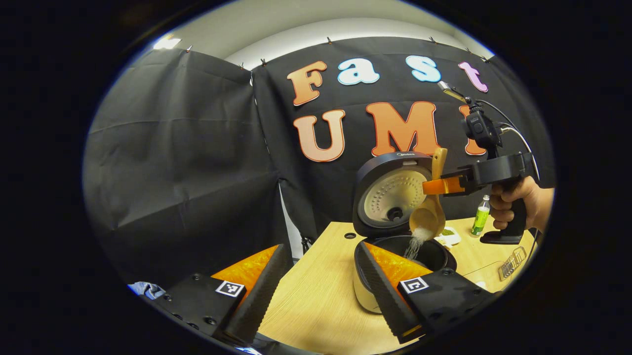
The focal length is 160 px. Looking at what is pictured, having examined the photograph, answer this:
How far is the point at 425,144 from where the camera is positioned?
616 mm

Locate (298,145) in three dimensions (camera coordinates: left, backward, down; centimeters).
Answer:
(10.5, -97.3, -24.0)

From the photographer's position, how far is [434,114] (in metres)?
0.553

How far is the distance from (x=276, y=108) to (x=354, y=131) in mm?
569

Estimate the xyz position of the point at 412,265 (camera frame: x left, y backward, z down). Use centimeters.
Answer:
(-7.1, -8.3, 7.2)

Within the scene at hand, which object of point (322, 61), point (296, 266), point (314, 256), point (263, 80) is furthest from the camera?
point (263, 80)

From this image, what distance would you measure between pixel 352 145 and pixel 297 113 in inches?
16.17

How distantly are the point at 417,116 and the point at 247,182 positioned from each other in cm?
97.7

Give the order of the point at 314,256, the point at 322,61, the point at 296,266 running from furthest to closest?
the point at 322,61
the point at 314,256
the point at 296,266

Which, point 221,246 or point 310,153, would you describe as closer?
point 221,246

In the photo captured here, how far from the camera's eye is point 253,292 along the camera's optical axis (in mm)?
62

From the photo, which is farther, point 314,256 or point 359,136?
point 359,136

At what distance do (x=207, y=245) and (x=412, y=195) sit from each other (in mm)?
801

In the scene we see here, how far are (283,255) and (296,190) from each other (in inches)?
37.45

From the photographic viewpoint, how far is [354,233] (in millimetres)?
724

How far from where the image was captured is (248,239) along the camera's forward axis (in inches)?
30.21

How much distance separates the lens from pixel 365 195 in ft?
1.067

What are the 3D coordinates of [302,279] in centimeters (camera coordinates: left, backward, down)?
(4.1, -41.7, 37.1)

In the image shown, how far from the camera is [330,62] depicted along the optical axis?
0.711 metres

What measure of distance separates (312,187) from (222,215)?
58.8 cm

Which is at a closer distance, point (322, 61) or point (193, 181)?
point (193, 181)

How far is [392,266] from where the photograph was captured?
90 mm

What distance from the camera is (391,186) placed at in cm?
31.9
